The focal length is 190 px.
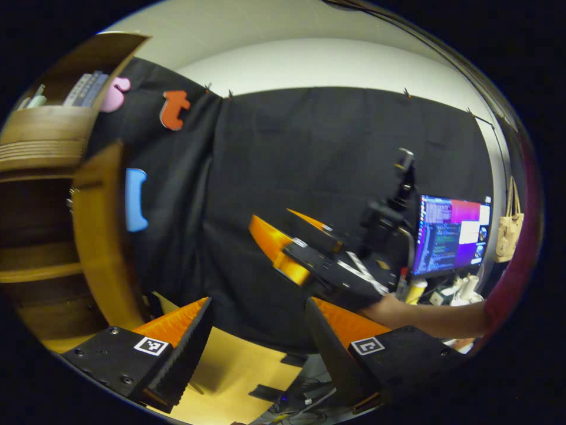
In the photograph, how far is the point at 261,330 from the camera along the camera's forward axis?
1029 millimetres

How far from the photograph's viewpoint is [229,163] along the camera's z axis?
101.2cm

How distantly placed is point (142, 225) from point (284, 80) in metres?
1.26

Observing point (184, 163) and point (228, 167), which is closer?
point (184, 163)

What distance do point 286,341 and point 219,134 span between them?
1.57m

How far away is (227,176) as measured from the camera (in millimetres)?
1015

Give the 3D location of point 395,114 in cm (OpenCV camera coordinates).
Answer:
(62.9, -59.2, 75.6)

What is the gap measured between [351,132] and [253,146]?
543 millimetres

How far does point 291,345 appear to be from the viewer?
986 millimetres

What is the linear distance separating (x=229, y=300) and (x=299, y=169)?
969mm

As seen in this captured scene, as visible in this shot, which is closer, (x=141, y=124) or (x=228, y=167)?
(x=141, y=124)

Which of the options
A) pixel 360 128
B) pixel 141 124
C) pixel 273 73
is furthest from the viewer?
pixel 273 73

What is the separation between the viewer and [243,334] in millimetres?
1063

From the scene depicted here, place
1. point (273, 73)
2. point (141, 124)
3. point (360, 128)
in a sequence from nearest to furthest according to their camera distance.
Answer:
point (141, 124) → point (360, 128) → point (273, 73)

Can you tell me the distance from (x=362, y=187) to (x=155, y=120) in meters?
1.03

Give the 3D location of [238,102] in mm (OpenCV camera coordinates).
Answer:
(-261, -806, 995)

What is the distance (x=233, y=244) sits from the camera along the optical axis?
101.2 cm

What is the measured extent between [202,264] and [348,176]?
982 mm

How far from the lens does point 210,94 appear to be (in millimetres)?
866

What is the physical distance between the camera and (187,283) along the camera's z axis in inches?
37.28

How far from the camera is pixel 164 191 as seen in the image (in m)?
0.76

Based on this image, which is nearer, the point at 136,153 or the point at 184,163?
the point at 136,153

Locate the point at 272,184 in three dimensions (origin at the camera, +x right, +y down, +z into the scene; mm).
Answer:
(-52, -166, 974)
